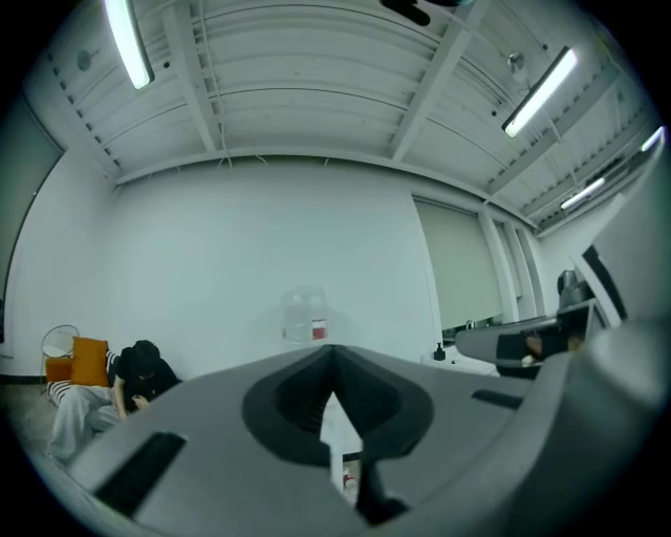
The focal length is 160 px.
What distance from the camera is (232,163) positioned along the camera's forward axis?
136.0cm

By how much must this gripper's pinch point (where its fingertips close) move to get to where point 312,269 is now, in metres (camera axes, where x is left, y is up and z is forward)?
(0.158, 0.049, 1.028)

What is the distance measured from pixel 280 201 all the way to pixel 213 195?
68.7cm

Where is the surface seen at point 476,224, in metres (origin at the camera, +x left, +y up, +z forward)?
(-2.303, 0.701, 1.985)

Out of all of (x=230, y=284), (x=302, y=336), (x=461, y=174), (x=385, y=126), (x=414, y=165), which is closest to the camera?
(x=302, y=336)

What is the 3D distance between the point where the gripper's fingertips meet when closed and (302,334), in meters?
0.692

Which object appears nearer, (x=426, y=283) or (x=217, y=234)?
(x=217, y=234)

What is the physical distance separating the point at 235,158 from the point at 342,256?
1.628 metres

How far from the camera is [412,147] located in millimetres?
1419

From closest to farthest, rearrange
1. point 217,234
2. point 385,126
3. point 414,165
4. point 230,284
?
point 230,284 < point 217,234 < point 385,126 < point 414,165

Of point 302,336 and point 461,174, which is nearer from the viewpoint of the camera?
point 302,336

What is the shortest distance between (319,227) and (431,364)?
1.367m

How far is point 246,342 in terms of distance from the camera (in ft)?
2.983

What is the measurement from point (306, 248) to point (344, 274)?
34.7 centimetres

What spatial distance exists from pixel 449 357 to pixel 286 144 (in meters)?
2.376

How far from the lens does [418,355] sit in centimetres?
104.7

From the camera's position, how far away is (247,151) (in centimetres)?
124.2

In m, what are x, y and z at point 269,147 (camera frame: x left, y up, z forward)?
(0.613, 1.170, 1.244)

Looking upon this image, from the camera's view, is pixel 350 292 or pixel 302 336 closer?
pixel 302 336

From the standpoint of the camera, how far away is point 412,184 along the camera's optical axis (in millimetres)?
1674

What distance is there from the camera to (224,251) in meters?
1.073

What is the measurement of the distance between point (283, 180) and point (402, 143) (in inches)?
48.46

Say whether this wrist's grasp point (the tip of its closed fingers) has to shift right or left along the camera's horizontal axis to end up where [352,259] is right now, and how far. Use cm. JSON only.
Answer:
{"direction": "right", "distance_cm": 14.1}

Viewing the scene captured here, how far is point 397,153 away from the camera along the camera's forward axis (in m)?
1.366

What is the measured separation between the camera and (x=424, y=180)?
5.763ft

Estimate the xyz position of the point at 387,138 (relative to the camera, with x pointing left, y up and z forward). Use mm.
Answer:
(-576, 1388, 1362)

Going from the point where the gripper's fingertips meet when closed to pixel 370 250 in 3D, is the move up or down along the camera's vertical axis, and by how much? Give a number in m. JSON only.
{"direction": "up", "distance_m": 0.202}
